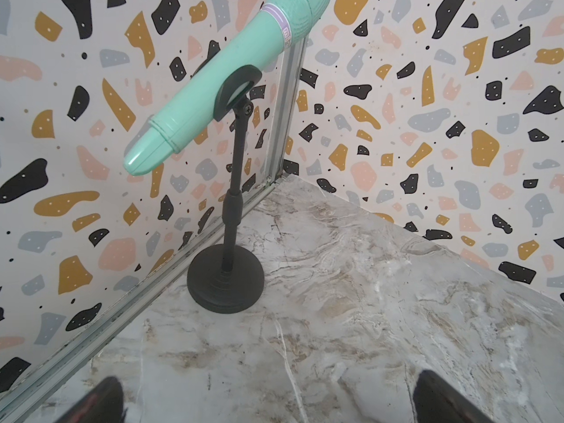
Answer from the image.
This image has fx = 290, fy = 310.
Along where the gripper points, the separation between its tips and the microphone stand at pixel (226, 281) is 275 millimeters.
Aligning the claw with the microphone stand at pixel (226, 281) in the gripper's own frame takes 59 millimeters to the left and 172 millimeters down.
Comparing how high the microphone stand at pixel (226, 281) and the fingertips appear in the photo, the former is higher.
